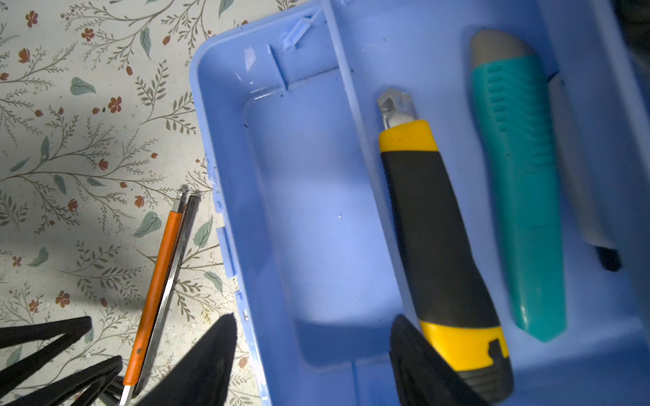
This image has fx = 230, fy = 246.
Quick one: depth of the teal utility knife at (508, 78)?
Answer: 12 centimeters
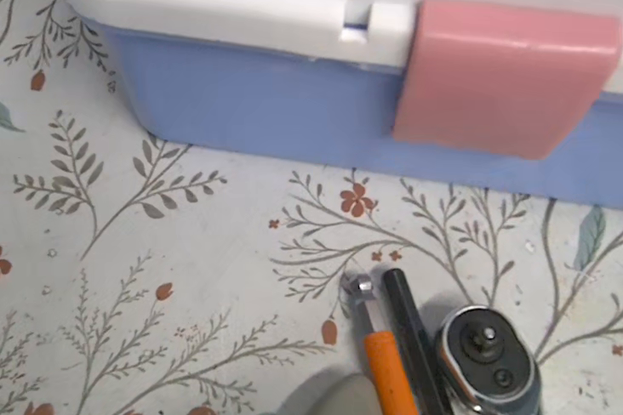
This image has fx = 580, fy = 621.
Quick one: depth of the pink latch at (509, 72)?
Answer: 15 centimeters
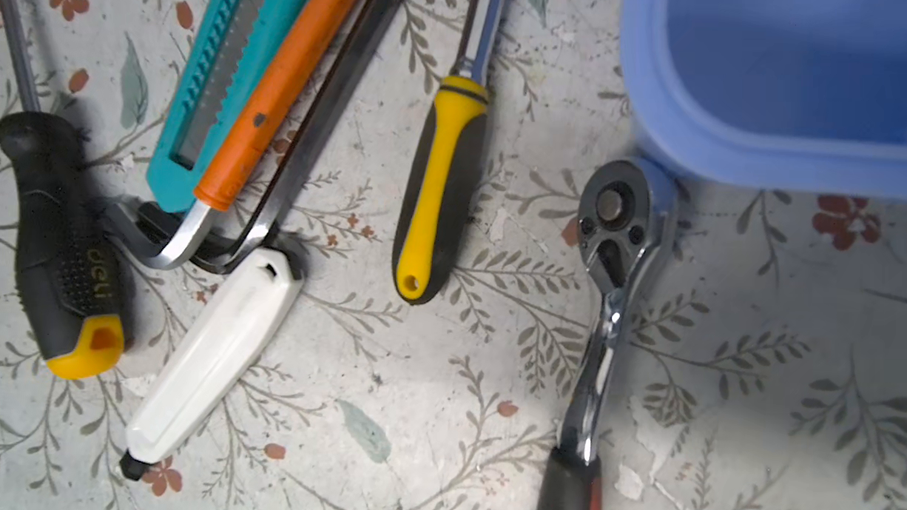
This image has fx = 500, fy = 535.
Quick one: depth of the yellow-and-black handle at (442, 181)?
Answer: 15 centimeters
